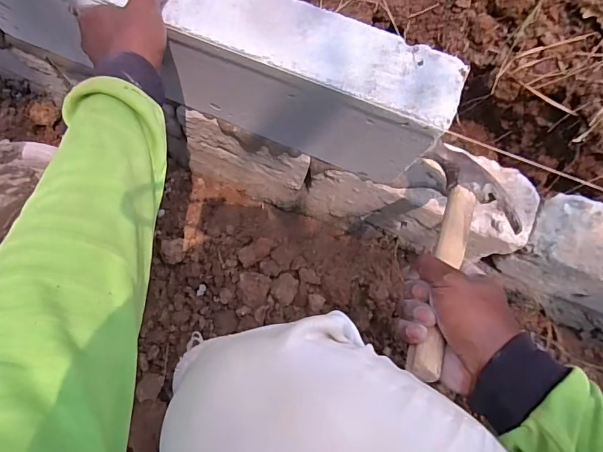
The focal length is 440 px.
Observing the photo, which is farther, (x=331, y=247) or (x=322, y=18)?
(x=331, y=247)

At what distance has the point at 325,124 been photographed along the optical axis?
0.498m

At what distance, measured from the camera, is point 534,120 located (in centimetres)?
66.3

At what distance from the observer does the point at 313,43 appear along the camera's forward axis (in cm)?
41.0

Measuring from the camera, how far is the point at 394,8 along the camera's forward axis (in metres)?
0.594

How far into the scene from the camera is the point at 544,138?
26.68 inches

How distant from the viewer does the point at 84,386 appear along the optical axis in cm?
21.2

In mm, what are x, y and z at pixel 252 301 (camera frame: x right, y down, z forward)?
(-67, 99, 593)

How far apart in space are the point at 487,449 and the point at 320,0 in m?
0.545

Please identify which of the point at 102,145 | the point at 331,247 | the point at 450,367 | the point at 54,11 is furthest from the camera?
the point at 331,247

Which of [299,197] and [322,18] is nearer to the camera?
[322,18]

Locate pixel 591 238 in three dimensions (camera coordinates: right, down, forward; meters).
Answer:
(0.361, 0.012, 0.613)

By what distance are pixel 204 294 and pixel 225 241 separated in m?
0.079

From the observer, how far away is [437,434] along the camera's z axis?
258 mm

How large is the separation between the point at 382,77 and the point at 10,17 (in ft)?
1.679

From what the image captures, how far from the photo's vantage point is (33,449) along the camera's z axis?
0.186 m

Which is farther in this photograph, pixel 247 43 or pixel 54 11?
pixel 54 11

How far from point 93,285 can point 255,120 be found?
0.359m

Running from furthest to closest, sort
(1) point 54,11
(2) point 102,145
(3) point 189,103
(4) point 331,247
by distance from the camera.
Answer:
(4) point 331,247
(3) point 189,103
(1) point 54,11
(2) point 102,145

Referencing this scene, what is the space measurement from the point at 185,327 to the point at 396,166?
1.102 feet

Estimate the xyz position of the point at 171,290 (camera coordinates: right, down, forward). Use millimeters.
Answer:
(-179, 87, 600)

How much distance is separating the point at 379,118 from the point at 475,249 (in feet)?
1.057

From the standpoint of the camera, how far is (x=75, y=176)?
274mm
